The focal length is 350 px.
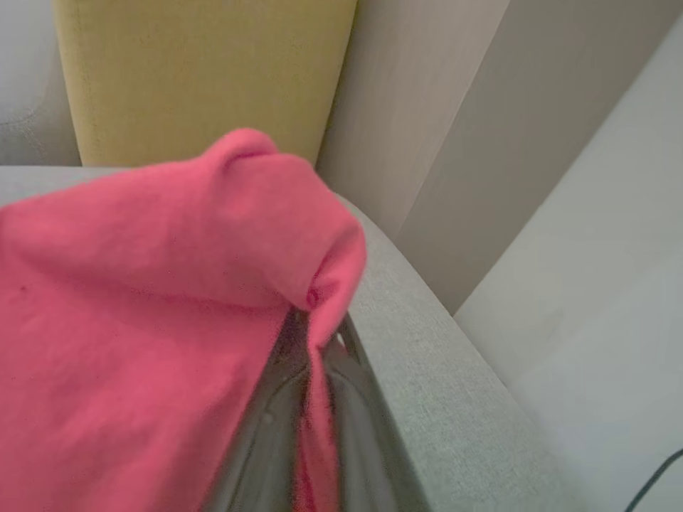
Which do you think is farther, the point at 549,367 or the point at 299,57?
the point at 549,367

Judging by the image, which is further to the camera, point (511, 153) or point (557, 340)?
point (557, 340)

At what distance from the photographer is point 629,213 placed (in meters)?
0.432

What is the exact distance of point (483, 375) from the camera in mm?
247

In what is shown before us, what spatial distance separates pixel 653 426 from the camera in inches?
16.21

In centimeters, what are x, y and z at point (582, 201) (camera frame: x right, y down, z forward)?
(30.9, -6.9, 47.6)

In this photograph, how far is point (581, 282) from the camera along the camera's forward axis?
1.574ft

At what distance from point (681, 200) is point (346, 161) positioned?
37.4cm

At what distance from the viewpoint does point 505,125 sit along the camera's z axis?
37.9 centimetres

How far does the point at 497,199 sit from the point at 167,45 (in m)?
0.408

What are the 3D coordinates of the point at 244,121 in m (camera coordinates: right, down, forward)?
(-0.117, -0.161, 0.424)

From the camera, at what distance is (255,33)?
37.0cm

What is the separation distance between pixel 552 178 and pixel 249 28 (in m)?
0.412

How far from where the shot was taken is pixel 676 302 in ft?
1.293

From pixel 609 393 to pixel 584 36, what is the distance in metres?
0.412

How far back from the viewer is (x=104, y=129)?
0.375m

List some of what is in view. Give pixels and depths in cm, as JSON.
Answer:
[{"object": "yellow backrest", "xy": [199, 71], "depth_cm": 36.9}]
